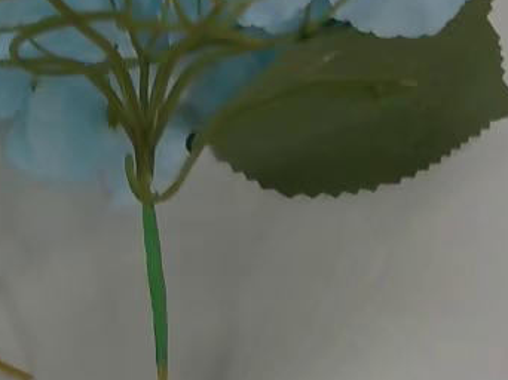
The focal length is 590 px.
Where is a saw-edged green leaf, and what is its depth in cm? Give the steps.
Pixel: (361, 112)
Edge pixels: (210, 145), (501, 67)
Size in pixels = √((501 − 210)² + (145 − 67)²) = 301 px
Physical size ≈ 9.7 cm
Depth = focal length × physical size ÷ size in pixels = 590 × 9.7 ÷ 301 = 19.0 cm
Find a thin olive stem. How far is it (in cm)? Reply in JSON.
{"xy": [159, 371], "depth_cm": 19.3}
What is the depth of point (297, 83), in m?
0.184
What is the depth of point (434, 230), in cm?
18.9
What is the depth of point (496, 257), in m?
0.188
